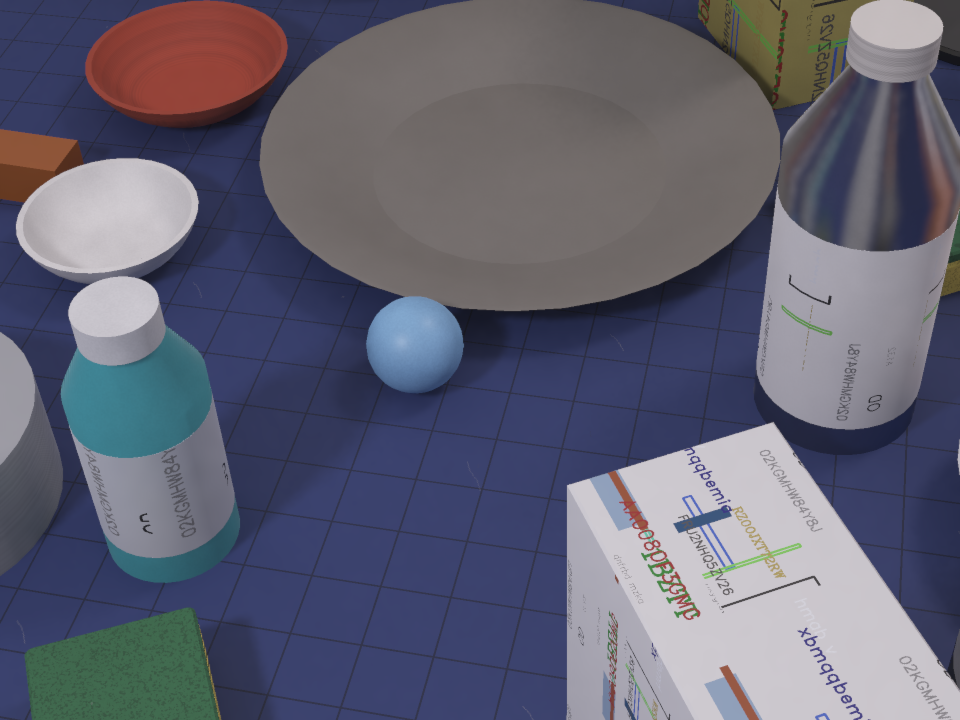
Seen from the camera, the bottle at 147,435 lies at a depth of fifty-four centimetres.
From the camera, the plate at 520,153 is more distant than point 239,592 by eighteen centimetres.
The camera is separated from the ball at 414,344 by sixty-three centimetres.
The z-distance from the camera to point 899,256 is fifty-five centimetres.
